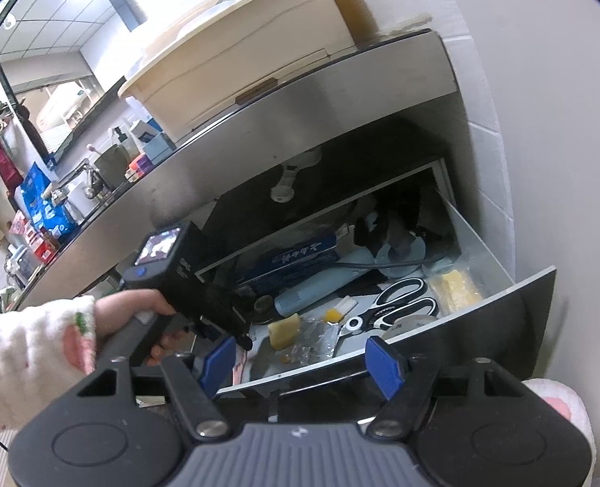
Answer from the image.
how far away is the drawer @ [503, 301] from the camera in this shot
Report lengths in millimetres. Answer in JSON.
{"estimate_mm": 179}
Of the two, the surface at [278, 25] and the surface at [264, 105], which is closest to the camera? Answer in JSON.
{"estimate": "surface at [264, 105]"}
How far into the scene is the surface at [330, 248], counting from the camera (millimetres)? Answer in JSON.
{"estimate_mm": 458}
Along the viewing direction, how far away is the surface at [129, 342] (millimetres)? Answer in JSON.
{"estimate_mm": 237}
